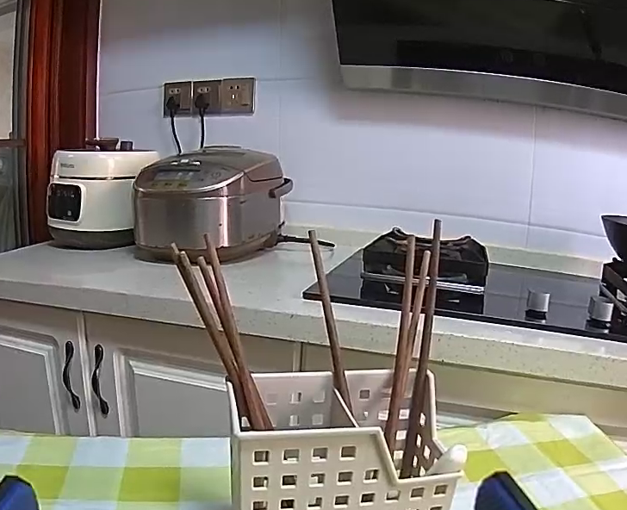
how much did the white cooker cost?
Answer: i can't tell its price from a photo.
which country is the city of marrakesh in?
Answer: marrakesh is in morocco.
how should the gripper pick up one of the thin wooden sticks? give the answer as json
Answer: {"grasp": "pinch near the upper end", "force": "gentle", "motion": "lift straight along its length", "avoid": "knocking the other sticks"}
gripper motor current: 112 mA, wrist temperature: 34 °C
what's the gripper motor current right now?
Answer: the gripper motor current is 112 mA.
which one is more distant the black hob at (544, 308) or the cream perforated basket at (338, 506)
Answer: black hob
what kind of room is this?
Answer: a home kitchen
